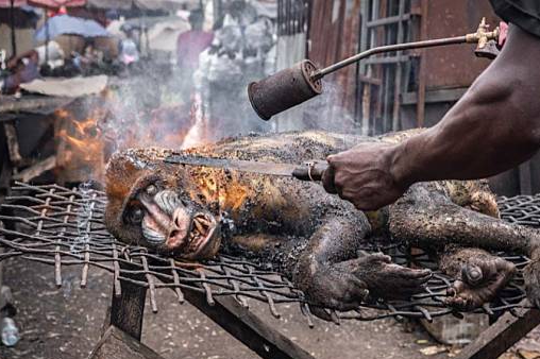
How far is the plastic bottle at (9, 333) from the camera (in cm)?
556.2
